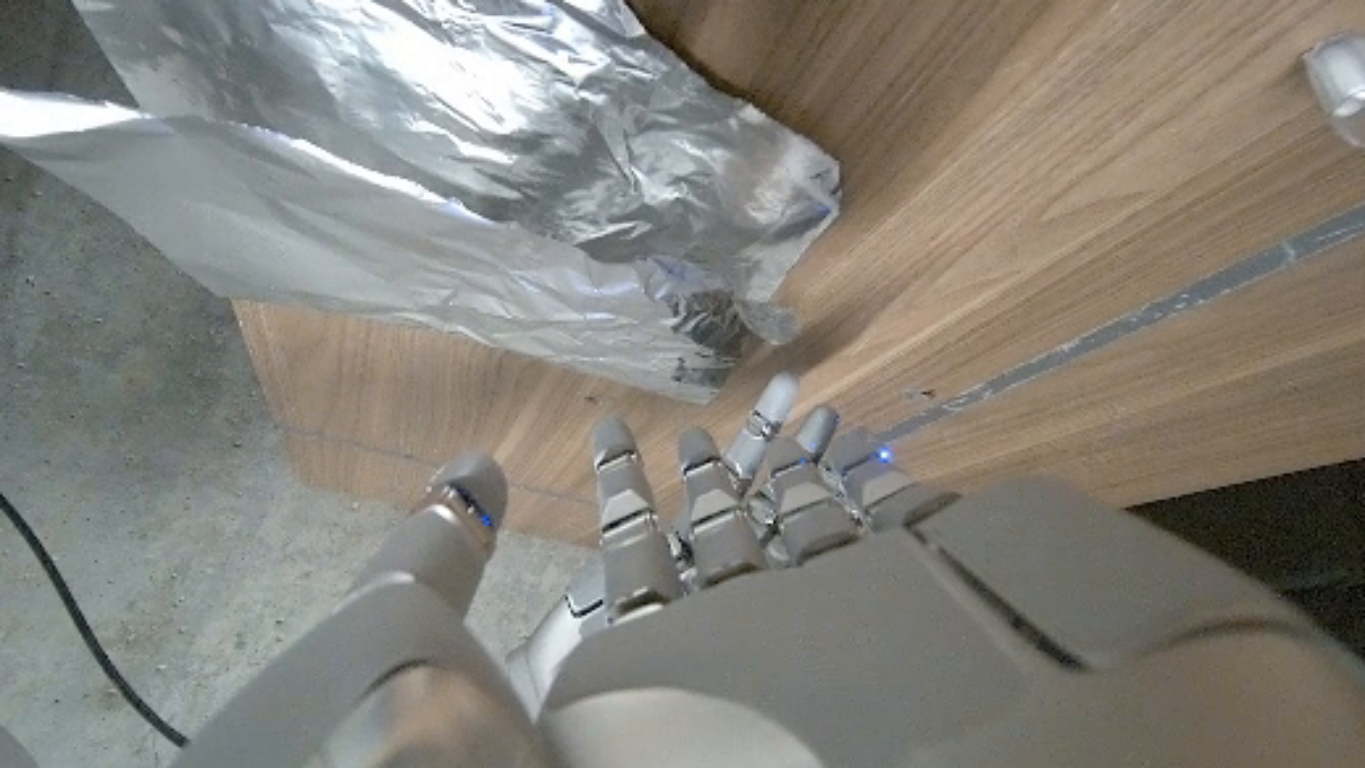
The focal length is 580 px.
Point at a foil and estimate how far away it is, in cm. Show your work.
Pixel: (419, 145)
Edge pixels: (105, 52), (831, 217)
Apparent size = √((831 - 105)² + (217 - 52)²) = 745 px
Real size ≈ 31.0 cm
Distance from the camera = focal length × real size / apparent size = 580 × 31.0 / 745 = 24.1 cm
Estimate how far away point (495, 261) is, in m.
0.273
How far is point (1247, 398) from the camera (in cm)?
35.6
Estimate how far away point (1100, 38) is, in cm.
19.6
